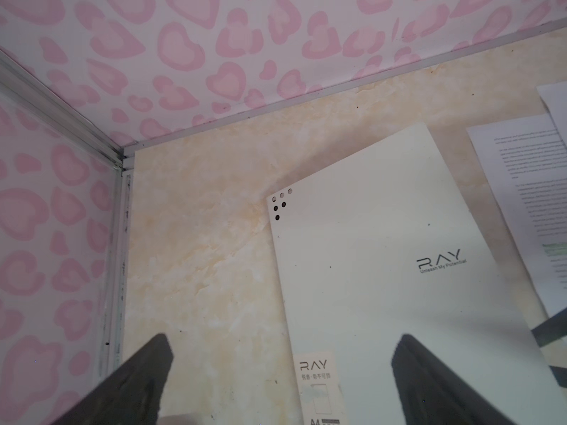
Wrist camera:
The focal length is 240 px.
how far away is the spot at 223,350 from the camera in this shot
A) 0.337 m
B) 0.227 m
A) 0.337 m
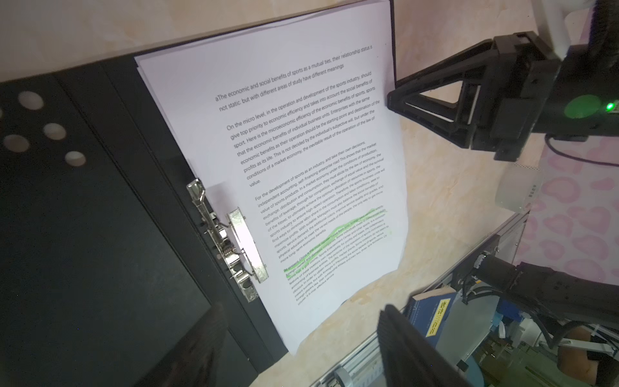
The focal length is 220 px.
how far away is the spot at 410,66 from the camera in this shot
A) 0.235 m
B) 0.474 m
A) 0.235 m
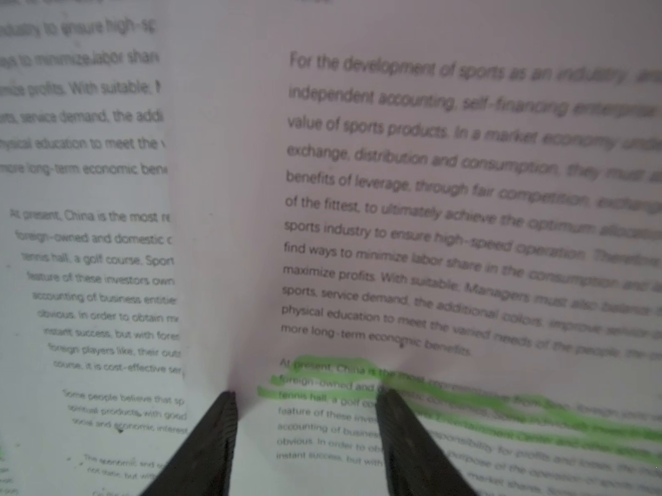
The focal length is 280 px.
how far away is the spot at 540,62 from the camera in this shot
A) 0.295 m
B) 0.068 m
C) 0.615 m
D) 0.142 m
B) 0.068 m
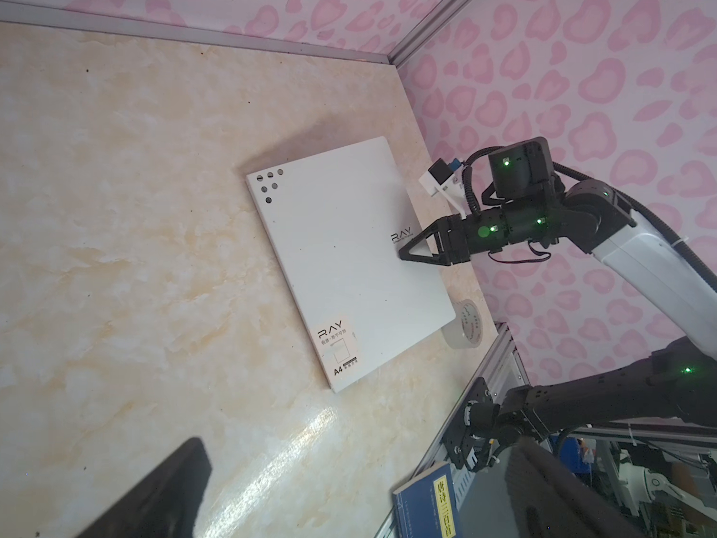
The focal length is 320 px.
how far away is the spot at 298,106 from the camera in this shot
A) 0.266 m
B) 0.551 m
B) 0.551 m
